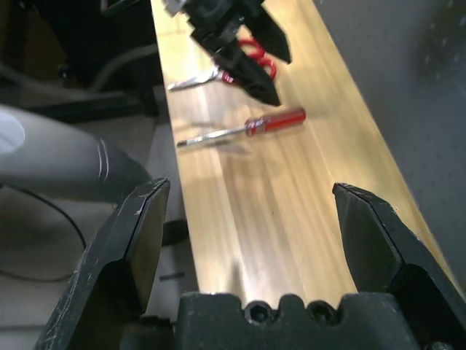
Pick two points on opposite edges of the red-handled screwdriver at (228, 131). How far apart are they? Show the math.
Real span ≈ 18.0 cm
Edge pixels: (178, 142), (305, 115)
Span in the image = √((305 - 178)² + (142 - 115)²) = 130 px
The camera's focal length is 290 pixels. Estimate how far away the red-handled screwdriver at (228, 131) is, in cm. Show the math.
Depth = focal length · real span / span in the image = 290 · 18.0 / 130 = 40.2 cm
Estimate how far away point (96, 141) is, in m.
0.41
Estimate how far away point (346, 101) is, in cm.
43.4
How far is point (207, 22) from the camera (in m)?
0.26
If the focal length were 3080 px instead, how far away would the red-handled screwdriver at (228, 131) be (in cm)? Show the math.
Depth = focal length · real span / span in the image = 3080 · 18.0 / 130 = 426.5 cm
